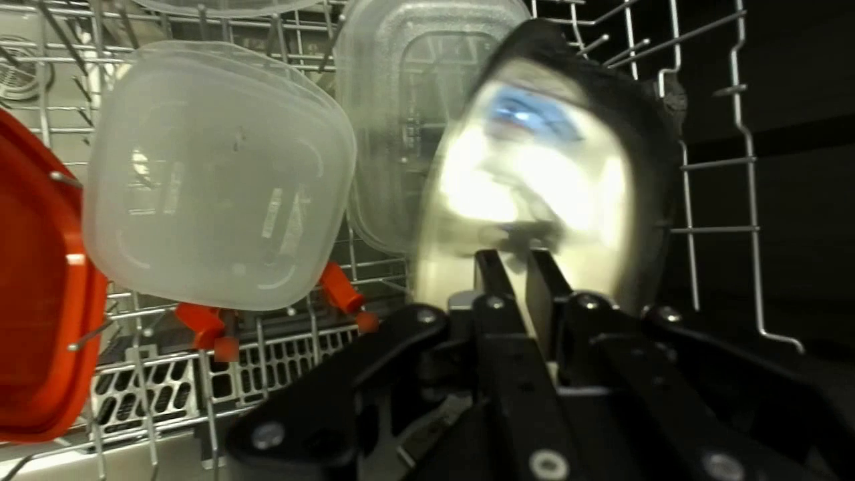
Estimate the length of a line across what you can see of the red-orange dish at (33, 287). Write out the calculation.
Actual size ≈ 17.2 cm
Edges: (53, 154), (53, 439)
Apparent size = 439 - 154 = 285 px
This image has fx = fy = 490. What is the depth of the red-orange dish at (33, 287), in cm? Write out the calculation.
Distance from the camera = focal length · actual size / apparent size = 490 · 17.2 / 285 = 29.6 cm
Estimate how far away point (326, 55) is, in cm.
37.2
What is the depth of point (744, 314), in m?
0.42
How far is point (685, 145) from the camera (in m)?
0.44
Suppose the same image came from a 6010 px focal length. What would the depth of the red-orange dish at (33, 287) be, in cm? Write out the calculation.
Distance from the camera = focal length · actual size / apparent size = 6010 · 17.2 / 285 = 362.7 cm
